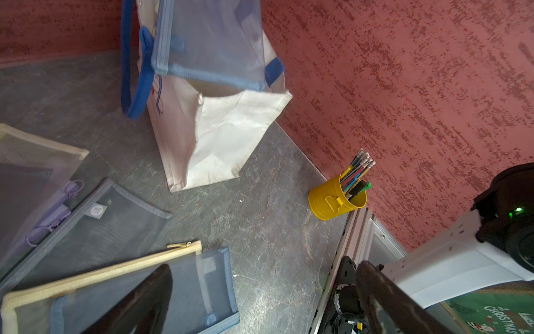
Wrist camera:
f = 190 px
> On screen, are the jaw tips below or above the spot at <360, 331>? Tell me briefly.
In the 2D image, the jaw tips are above the spot at <360, 331>.
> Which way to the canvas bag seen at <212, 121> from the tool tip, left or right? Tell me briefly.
From what I can see, left.
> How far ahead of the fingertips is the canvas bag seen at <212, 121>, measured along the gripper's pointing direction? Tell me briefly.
0.176m in the pointing direction.
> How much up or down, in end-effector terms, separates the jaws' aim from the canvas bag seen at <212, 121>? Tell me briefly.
Approximately 0.027m up.
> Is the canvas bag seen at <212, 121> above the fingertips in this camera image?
Yes.
